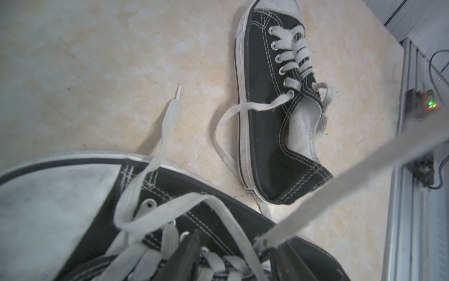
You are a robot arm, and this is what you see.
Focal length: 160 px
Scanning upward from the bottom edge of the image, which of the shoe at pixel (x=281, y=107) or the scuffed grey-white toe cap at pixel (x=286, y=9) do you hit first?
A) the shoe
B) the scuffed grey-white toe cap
A

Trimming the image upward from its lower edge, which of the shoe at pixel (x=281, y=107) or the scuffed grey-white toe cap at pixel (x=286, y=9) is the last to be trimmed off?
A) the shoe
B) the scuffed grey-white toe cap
B

